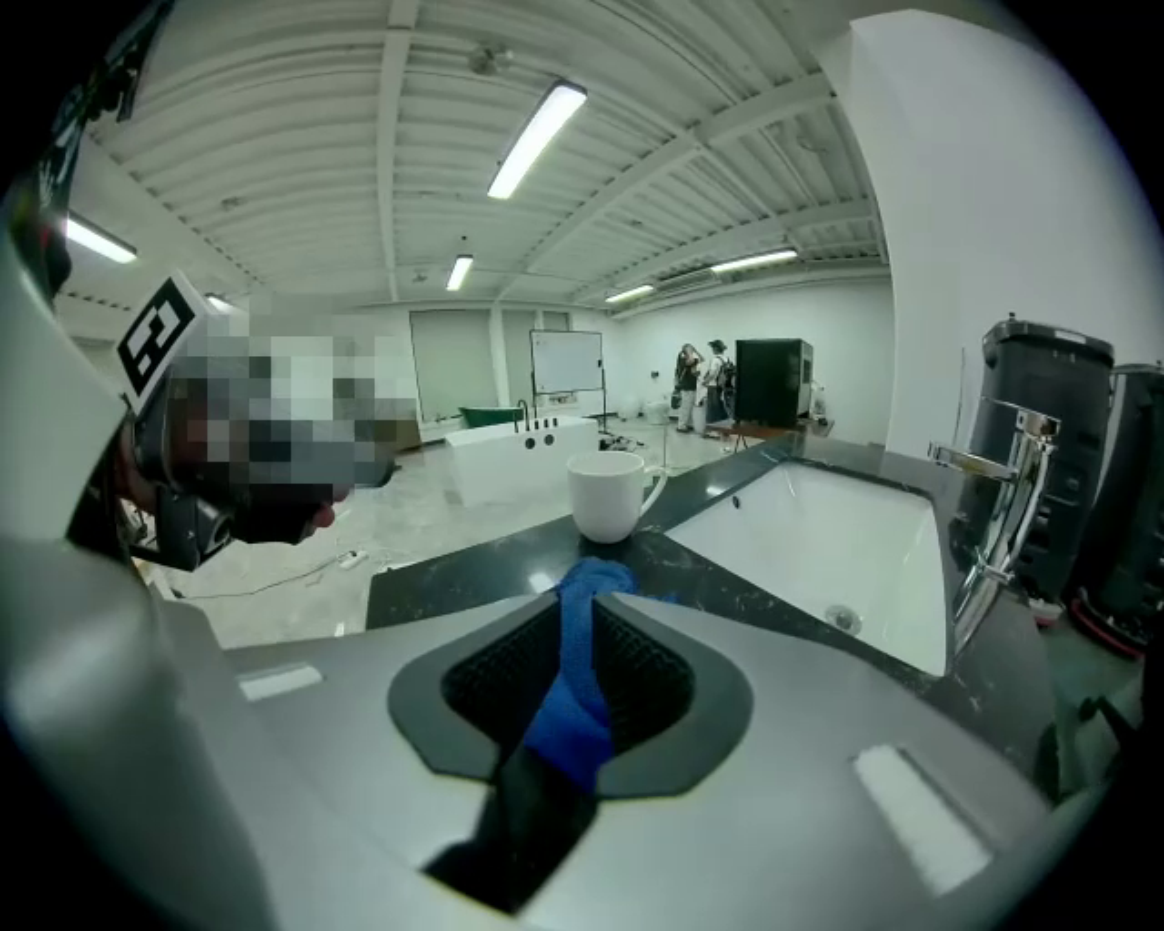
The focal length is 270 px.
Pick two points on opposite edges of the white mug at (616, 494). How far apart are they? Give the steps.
True size ≈ 9.6 cm
Edges: (616, 451), (616, 540)
Size in pixels = 540 − 451 = 89 px
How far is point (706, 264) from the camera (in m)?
3.677
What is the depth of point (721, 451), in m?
3.494
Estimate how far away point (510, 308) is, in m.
4.783
